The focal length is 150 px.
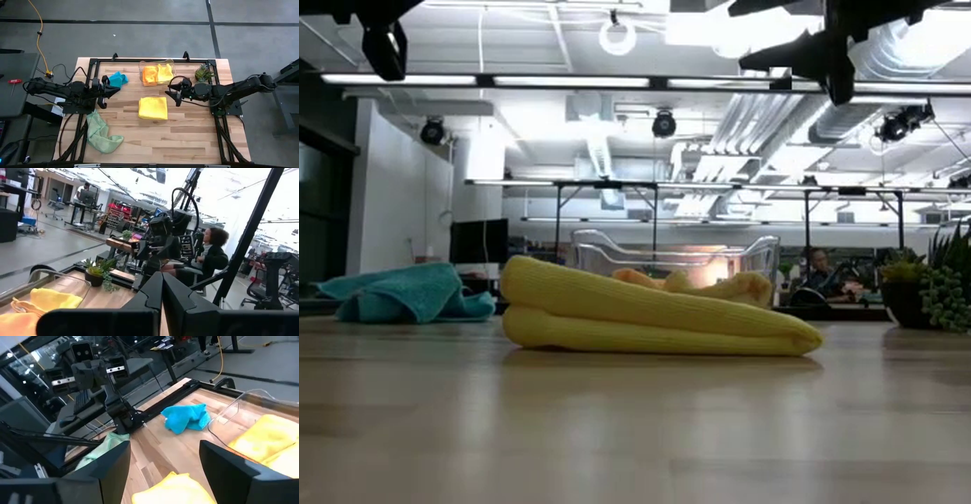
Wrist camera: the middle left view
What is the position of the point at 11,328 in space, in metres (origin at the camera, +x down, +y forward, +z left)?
(0.154, 0.307, 0.284)

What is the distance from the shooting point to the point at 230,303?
324.0 centimetres

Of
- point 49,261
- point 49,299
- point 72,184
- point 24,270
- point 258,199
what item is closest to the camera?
point 49,299

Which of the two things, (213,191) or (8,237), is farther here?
(213,191)

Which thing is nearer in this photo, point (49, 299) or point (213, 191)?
point (49, 299)

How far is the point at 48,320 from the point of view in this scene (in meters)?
0.034

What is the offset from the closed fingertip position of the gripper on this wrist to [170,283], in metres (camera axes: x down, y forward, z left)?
(-0.002, -0.026, -0.001)

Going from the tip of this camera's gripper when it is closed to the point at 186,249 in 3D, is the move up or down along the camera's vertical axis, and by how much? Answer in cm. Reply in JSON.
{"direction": "up", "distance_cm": 3.0}

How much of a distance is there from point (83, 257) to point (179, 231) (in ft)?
10.382

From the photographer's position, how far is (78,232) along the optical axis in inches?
198.28

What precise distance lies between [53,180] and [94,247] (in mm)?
2962

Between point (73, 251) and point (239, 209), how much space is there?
4741mm

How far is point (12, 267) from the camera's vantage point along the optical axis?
207.3 cm

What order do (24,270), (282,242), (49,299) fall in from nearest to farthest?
(49,299) → (24,270) → (282,242)

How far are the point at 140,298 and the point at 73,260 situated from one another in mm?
3238

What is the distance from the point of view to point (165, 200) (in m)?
5.007

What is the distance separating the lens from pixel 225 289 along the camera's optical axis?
69.7cm

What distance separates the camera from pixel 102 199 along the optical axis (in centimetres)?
512.6

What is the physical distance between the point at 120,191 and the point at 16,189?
2690 millimetres

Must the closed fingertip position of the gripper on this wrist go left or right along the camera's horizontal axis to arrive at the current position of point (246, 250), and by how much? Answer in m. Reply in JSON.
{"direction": "right", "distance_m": 0.406}

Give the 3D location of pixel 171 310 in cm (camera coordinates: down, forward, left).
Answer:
(2.9, 7.6, -1.1)

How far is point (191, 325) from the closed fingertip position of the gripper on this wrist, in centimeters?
5.8

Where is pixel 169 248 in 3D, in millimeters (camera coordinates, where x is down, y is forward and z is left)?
(-15, 434, -55)

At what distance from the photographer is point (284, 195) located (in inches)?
140.70

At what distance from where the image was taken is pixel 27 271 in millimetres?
2108

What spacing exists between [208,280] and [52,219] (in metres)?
6.056

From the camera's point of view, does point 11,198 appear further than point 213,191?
No
